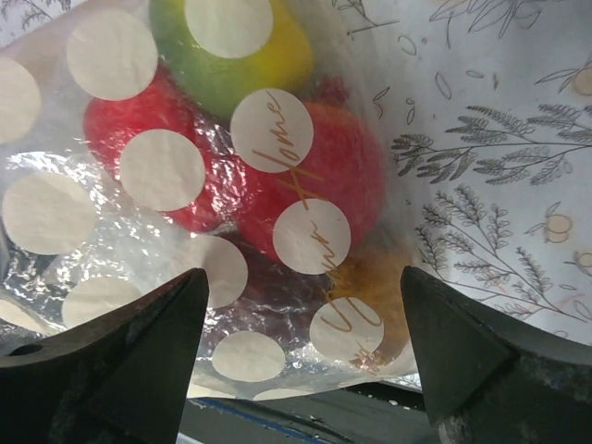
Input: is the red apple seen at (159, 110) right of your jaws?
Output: nope
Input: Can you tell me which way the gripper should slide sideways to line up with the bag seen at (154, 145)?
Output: left
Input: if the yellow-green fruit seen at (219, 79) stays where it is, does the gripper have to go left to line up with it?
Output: yep
